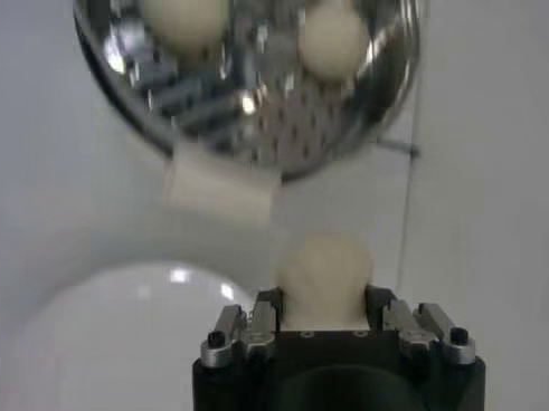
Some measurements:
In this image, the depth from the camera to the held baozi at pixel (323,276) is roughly 21.9 centimetres.
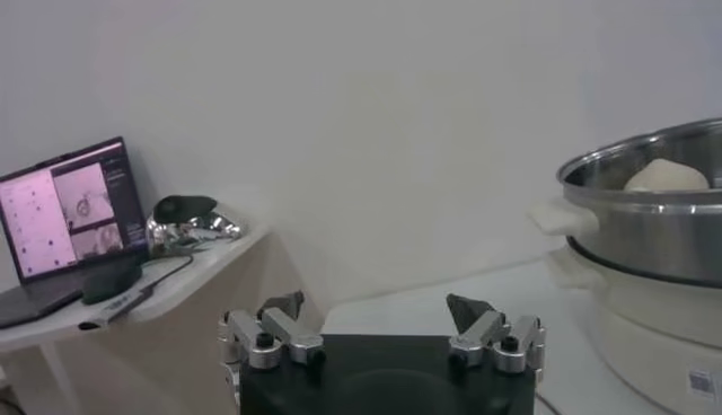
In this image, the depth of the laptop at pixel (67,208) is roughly 80.8 centimetres.
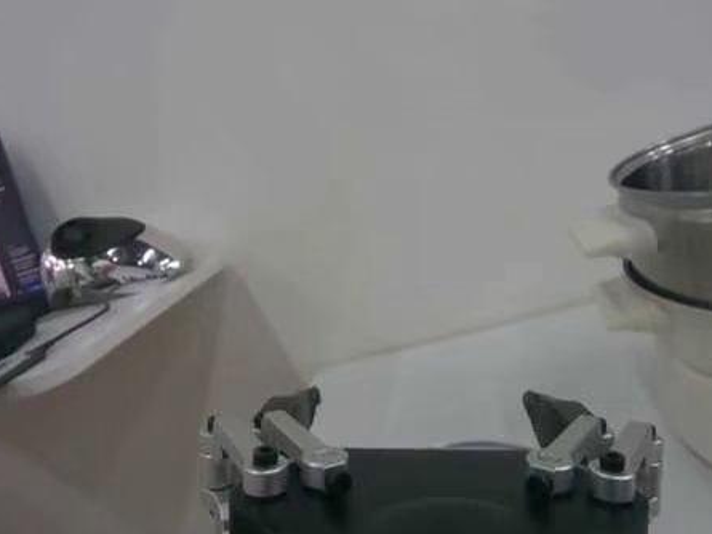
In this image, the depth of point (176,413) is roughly 88.1 centimetres.
